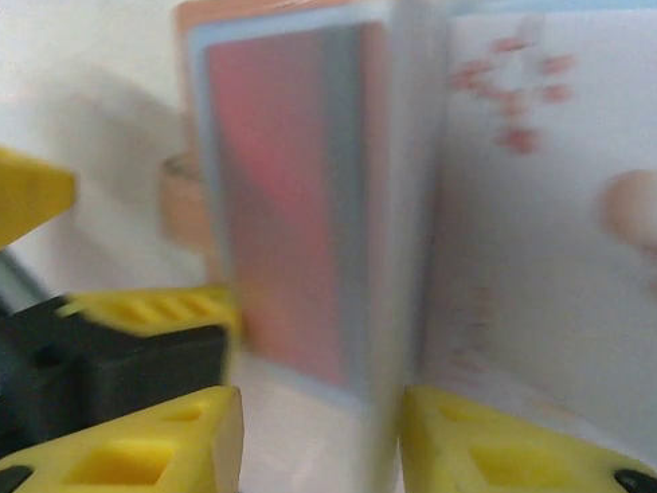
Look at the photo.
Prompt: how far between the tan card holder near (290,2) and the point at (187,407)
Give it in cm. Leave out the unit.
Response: 9.3

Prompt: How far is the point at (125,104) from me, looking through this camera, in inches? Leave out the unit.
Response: 6.9

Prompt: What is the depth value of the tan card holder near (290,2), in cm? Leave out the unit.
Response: 12.2

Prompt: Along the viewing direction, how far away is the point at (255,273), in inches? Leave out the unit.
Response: 5.4

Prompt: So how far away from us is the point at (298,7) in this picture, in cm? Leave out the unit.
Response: 11.8

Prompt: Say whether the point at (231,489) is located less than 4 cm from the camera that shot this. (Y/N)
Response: N

